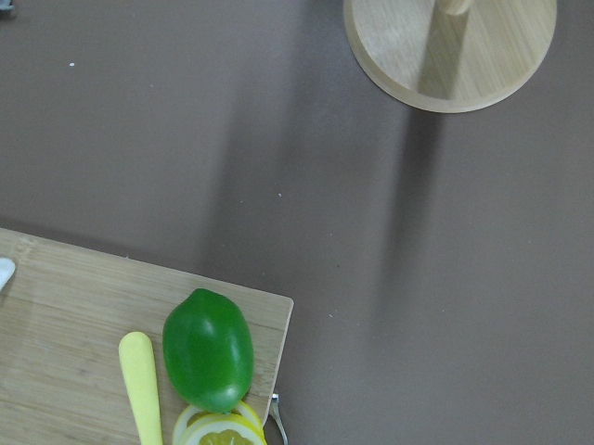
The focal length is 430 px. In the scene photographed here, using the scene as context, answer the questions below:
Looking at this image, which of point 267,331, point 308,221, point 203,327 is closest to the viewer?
point 203,327

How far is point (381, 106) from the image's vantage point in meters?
0.311

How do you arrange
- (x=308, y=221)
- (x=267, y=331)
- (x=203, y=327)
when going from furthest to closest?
(x=308, y=221)
(x=267, y=331)
(x=203, y=327)

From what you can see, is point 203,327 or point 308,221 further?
point 308,221

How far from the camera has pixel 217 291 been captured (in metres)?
0.288

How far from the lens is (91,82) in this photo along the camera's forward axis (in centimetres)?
31.7

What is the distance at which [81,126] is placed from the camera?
31.5cm

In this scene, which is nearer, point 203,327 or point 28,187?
point 203,327

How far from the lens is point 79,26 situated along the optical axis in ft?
1.050

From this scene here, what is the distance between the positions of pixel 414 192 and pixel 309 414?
0.564 ft

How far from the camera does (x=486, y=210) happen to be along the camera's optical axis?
303 mm

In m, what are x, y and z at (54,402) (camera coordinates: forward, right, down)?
(0.283, -0.162, 0.121)

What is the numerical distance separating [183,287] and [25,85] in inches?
7.66

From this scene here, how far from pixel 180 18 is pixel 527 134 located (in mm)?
267

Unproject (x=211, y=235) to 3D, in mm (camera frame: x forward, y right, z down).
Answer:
(307, -62, 11)

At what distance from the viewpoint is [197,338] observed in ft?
0.795

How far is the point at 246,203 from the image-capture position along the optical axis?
0.308 m

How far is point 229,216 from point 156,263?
6.2 centimetres

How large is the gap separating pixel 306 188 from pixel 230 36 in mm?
127

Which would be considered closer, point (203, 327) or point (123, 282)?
point (203, 327)

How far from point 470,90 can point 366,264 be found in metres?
0.143

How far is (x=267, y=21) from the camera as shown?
0.317 meters

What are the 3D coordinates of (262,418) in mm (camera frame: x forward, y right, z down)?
(282, -24, 130)
